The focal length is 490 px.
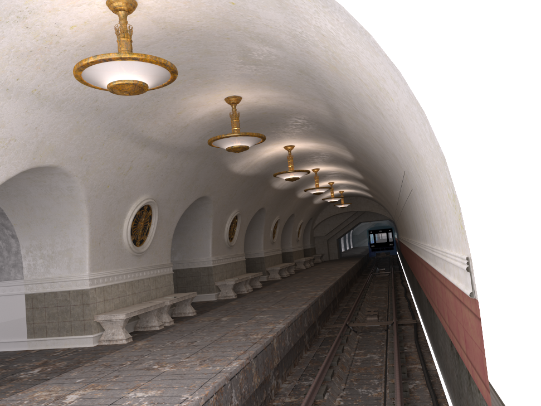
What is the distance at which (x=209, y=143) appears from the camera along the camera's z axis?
27.7 feet

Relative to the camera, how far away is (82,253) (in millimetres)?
8554

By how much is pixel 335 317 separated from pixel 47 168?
10628mm

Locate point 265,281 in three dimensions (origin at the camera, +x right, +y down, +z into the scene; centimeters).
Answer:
(-20, 310, 1944)

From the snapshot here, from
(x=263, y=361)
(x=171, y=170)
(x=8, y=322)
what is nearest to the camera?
(x=263, y=361)

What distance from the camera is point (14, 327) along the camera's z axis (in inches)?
346

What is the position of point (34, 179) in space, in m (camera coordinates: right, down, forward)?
(-3.69, -0.36, 7.77)

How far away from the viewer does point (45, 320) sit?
8658 millimetres

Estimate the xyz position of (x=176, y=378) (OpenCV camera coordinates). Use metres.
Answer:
(-1.09, 2.02, 5.70)

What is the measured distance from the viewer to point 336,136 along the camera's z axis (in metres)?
10.7

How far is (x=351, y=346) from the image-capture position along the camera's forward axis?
451 inches

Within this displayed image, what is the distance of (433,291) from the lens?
22.0 ft

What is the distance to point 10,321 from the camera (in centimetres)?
882

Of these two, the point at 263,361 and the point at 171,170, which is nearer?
the point at 263,361

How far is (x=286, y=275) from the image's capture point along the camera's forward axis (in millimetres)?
21229

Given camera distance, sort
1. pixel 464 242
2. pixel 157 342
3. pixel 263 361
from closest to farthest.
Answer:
pixel 464 242 → pixel 263 361 → pixel 157 342

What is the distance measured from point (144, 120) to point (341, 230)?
27.4 metres

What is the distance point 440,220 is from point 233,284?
411 inches

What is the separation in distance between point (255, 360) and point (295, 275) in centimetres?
1506

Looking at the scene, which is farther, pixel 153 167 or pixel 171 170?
pixel 171 170

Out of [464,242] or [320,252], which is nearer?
[464,242]

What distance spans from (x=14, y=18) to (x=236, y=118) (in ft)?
13.6

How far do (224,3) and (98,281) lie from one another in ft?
18.9
